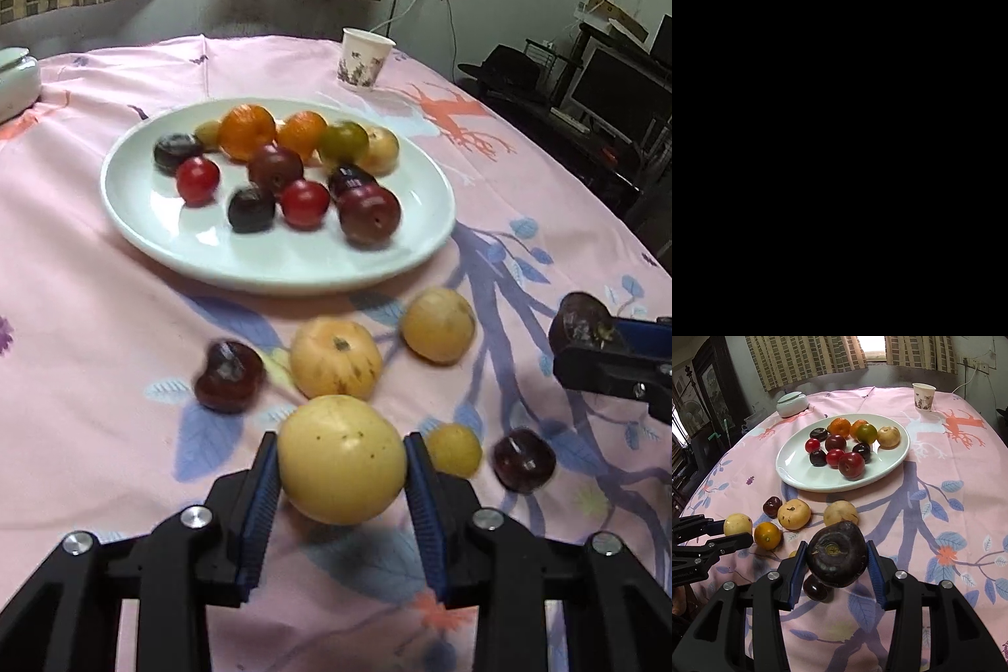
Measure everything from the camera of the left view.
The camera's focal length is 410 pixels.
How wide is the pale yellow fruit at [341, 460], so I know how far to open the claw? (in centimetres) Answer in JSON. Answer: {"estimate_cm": 3.3}
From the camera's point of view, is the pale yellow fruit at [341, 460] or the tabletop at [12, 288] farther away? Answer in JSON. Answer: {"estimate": "tabletop"}
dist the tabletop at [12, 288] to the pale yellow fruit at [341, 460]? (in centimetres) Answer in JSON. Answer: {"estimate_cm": 23.4}
